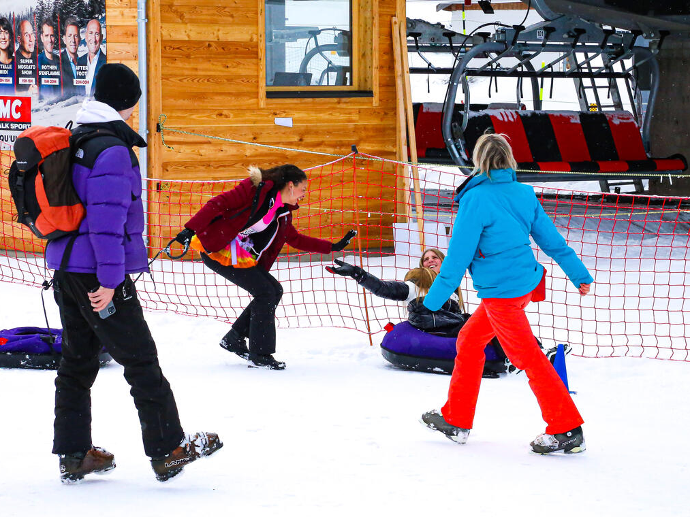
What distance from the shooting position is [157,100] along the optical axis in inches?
634

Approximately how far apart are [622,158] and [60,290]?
17515mm

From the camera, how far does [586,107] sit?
2617cm

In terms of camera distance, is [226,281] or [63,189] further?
[226,281]

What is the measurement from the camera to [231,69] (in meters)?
16.3

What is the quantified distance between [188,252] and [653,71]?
27.6ft

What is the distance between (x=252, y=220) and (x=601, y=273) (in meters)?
7.53

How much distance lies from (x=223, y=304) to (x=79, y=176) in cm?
798

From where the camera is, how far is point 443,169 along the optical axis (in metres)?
30.9

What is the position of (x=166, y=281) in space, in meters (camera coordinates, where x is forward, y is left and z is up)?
(15.37, 1.56, -0.20)

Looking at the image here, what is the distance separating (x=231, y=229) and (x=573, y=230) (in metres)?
10.8

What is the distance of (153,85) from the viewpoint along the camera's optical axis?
16.0m

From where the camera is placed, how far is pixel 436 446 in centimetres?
772

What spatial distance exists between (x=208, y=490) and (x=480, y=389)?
3673mm

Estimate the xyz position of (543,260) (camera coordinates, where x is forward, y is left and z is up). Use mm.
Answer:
(17716, -2014, -24)

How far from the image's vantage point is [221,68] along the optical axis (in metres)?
16.3

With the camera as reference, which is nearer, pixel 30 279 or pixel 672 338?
pixel 672 338

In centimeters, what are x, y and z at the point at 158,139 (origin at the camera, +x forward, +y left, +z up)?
(1619, 172, 110)

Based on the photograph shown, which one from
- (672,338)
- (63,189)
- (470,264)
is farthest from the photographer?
(672,338)

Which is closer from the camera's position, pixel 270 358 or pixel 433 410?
pixel 433 410

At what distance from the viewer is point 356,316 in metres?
13.5

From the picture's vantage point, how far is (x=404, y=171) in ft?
54.9

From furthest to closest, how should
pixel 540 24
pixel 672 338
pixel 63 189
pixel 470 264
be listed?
pixel 540 24 > pixel 672 338 > pixel 470 264 > pixel 63 189
